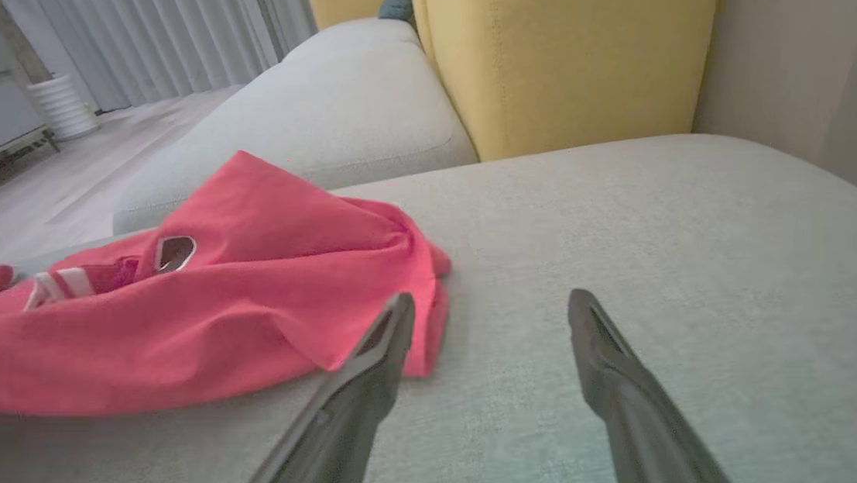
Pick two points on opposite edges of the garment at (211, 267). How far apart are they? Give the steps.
Physical size ~ 10.7 cm
Edges: (201, 186), (227, 397)
Size in the image = sqrt((227 - 201)**2 + (397 - 186)**2) = 213 px
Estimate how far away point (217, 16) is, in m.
2.86
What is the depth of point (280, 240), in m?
0.20
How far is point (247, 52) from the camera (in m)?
3.03
